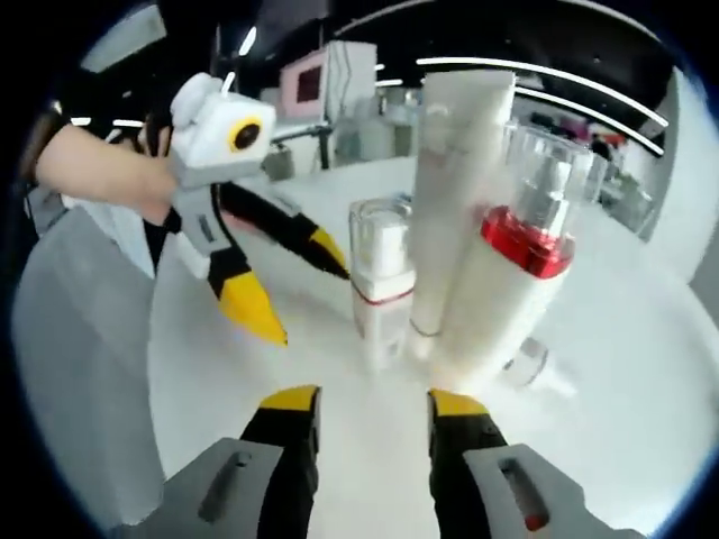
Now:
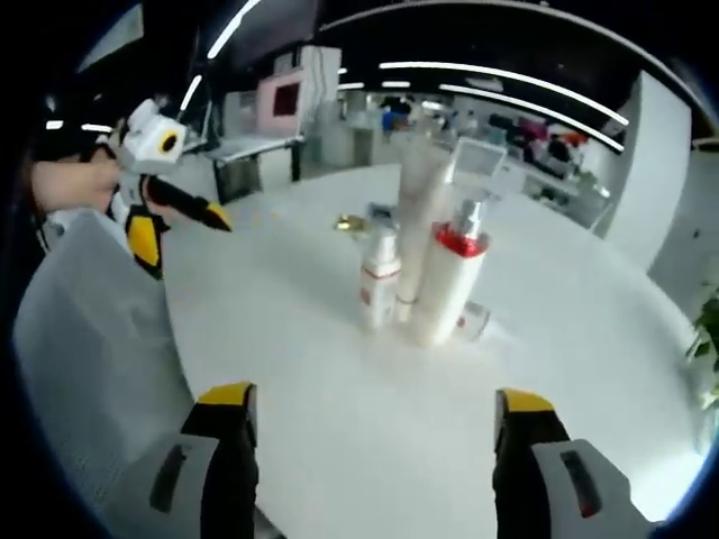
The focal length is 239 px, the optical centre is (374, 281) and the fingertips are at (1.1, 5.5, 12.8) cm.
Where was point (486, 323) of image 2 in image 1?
[542, 367]
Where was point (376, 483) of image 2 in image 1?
out of view
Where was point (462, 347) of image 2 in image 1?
[503, 400]
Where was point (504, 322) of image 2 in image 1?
[566, 367]
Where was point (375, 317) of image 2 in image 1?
[374, 355]
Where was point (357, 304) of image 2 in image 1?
[353, 336]
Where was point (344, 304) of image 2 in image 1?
[336, 335]
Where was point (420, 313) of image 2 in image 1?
[443, 352]
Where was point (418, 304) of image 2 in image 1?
[441, 338]
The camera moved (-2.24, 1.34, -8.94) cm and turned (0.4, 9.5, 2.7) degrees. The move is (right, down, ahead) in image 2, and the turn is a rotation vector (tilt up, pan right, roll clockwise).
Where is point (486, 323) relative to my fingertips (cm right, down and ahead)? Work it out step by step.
Match in image 1: (542, 367)
Lens distortion: too large to triangulate
Depth ≈ 24.3 cm
Right of the camera ≈ 12.5 cm
Down from the camera ≈ 4.7 cm
From the fingertips = (right, down, depth) - fingertips = (12.5, 4.7, 24.3) - (1.1, 5.5, 12.8) = (11.4, -0.8, 11.5) cm
If I closed now, would that point be between the fingertips? no
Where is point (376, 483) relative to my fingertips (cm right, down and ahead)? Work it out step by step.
Match in image 1: out of view, so can't triangulate
Depth ≈ 13.7 cm
Right of the camera ≈ 0.2 cm
Down from the camera ≈ 15.8 cm
From the fingertips = (right, down, depth) - fingertips = (0.2, 15.8, 13.7) - (1.1, 5.5, 12.8) = (-0.9, 10.3, 0.9) cm
If I closed now, would that point be between the fingertips? no
